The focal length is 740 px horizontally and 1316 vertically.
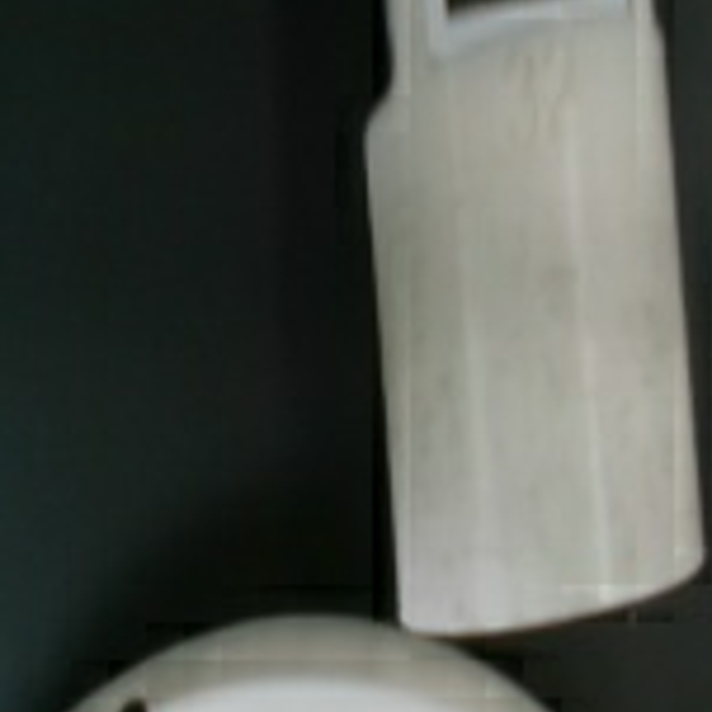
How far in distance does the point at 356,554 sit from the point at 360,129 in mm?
41

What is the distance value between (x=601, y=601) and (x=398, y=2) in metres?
0.048

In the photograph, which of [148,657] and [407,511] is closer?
[407,511]

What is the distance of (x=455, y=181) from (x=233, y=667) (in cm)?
5.9

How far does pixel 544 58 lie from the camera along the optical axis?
85 mm

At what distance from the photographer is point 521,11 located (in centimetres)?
8.8

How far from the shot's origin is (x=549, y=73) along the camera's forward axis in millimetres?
85

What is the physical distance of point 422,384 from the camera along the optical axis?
91mm

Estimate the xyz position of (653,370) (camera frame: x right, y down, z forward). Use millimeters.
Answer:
(35, 1, 87)

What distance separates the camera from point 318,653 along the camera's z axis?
4.74 inches

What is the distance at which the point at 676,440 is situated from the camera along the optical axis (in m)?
0.088

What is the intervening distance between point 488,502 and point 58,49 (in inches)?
3.36

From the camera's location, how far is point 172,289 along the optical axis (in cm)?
13.0

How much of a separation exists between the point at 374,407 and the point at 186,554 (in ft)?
0.117

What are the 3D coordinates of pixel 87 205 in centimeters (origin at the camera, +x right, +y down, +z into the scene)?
(-4.5, -1.4, 12.9)

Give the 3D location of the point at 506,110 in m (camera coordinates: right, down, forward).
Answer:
(0.018, -0.016, 0.086)

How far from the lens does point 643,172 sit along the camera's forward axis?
8.8 cm

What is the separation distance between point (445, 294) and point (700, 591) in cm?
7.1

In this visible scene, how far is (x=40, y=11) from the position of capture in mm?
128

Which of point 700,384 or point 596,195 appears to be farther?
point 700,384

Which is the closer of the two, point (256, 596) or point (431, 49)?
point (431, 49)
